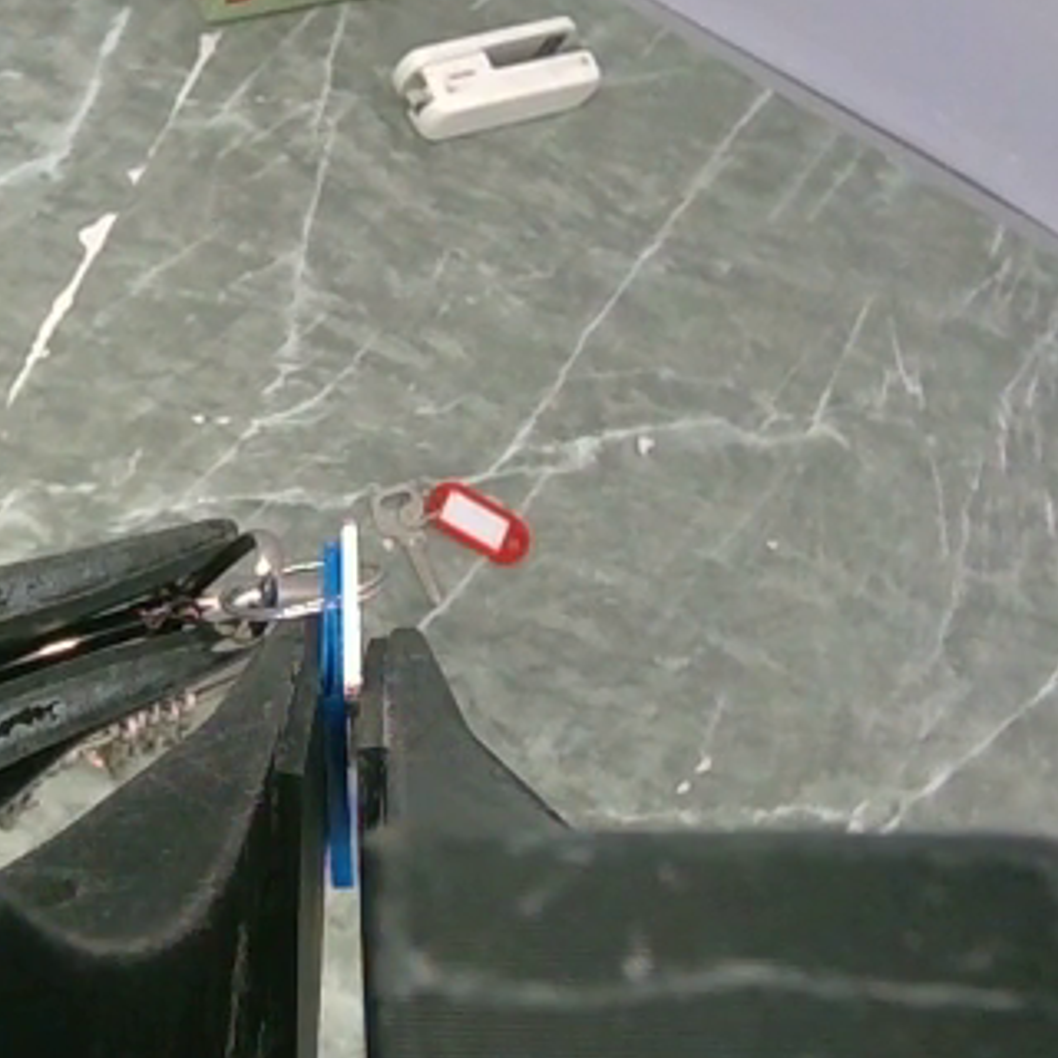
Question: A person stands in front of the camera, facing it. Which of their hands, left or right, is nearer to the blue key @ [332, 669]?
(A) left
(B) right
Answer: (B) right

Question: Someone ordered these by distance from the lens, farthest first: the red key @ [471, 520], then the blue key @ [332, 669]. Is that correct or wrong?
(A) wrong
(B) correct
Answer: (B) correct

